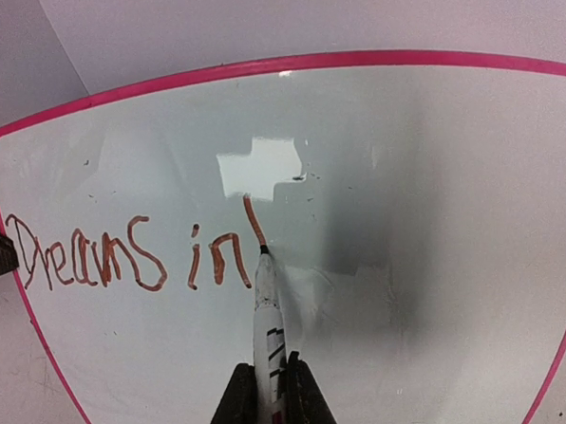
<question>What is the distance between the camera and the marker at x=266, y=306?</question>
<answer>0.11 m.</answer>
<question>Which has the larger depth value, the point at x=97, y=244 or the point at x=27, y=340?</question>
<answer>The point at x=27, y=340.</answer>
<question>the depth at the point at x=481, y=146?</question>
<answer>0.12 m.</answer>
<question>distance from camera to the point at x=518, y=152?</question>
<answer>0.12 m.</answer>
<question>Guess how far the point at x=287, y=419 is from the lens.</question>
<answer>0.07 m.</answer>
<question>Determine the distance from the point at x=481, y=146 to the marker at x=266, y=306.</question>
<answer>0.11 m.</answer>
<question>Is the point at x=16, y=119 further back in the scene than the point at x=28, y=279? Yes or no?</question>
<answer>Yes.</answer>
